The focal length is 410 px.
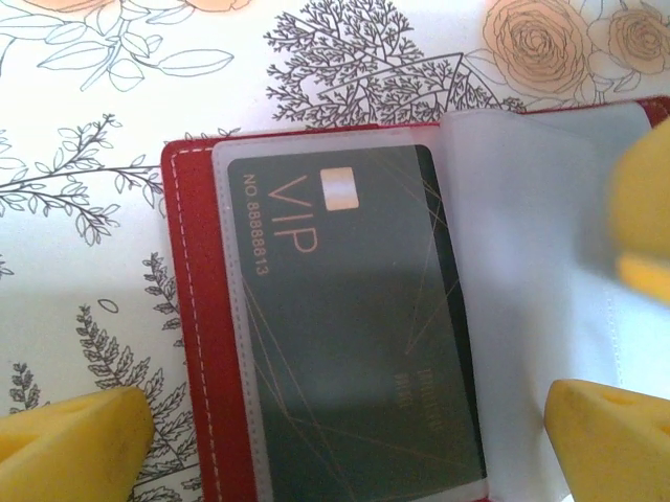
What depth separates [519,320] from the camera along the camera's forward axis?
10.2cm

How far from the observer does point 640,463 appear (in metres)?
0.065

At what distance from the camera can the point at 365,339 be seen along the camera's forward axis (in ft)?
0.323

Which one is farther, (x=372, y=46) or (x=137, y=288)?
(x=372, y=46)

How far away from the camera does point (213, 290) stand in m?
0.096

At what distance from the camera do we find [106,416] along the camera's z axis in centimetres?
7.9

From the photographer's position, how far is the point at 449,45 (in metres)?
0.130

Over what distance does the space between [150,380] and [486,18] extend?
148 mm

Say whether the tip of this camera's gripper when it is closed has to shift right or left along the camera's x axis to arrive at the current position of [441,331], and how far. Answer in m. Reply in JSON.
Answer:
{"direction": "right", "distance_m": 0.024}

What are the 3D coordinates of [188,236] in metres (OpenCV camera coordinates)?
(-0.036, -0.004, 0.097)

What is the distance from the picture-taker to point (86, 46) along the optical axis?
0.362 feet

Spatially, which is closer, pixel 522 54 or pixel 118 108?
pixel 118 108

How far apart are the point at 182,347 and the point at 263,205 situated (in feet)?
0.131

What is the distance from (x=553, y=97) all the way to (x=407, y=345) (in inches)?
3.79

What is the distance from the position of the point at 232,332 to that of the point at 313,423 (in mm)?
28

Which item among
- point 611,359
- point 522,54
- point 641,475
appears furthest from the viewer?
point 522,54

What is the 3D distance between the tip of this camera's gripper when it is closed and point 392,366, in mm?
14

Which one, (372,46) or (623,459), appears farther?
(372,46)

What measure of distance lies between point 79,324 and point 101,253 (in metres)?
0.018

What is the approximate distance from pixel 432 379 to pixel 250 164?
0.069 metres

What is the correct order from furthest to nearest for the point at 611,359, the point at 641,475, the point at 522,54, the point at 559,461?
the point at 522,54 > the point at 611,359 > the point at 559,461 > the point at 641,475

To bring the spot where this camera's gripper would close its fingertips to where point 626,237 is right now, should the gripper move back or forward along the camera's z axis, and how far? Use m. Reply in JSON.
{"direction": "back", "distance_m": 0.039}

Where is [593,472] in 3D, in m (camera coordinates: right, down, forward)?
(0.049, 0.042, 0.078)

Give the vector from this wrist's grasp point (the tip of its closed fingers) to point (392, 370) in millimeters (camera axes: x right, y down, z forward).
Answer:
(11, -6, 4)

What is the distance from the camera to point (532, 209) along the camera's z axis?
0.351 ft

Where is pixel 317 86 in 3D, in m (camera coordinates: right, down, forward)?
(-0.006, -0.049, 0.119)

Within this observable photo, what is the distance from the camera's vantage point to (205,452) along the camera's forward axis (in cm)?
9.0
